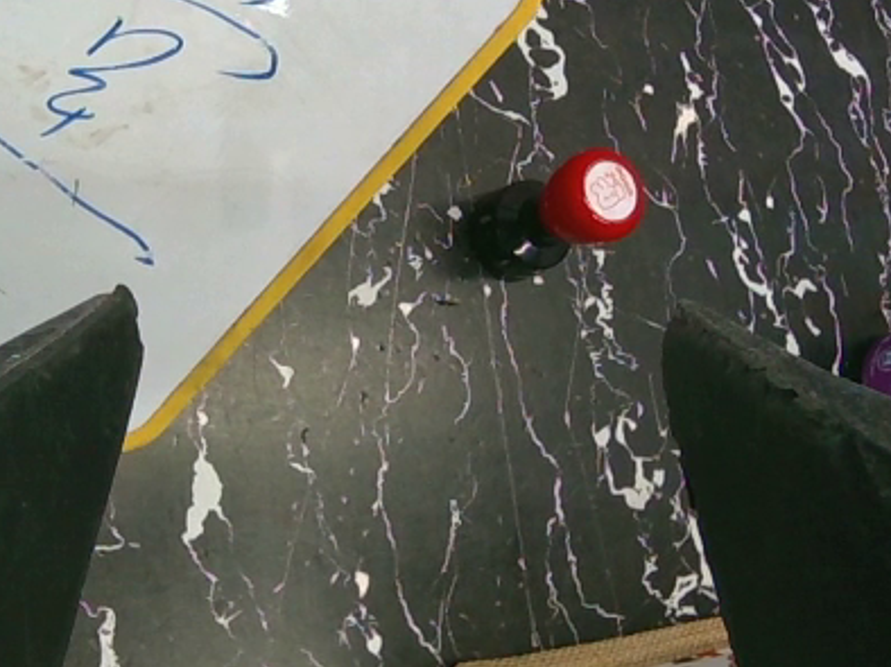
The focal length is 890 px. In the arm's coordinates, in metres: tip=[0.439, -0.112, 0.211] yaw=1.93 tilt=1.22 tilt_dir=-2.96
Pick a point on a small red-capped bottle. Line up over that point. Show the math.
Small red-capped bottle: at (571, 209)
Where the gripper would land: (198, 397)
Error right in the picture ≈ 0.125 m
Error up in the picture ≈ 0.072 m
Picture right, in the arm's axes = (cos(yaw), sin(yaw)) = (cos(1.93), sin(1.93)) = (-0.352, 0.936)
Picture up, in the arm's axes = (-sin(yaw), cos(yaw)) = (-0.936, -0.352)
Move = error right × picture right + error up × picture up = 0.125 × (-0.352, 0.936) + 0.072 × (-0.936, -0.352) = (-0.111, 0.092) m
New position = tip + move = (0.439, -0.112) + (-0.111, 0.092) = (0.328, -0.020) m
Distance to move = √((-0.111)² + 0.092²) = 0.144 m
Already lined up (within 0.02 m)? 0.144 ≥ 0.02, so no
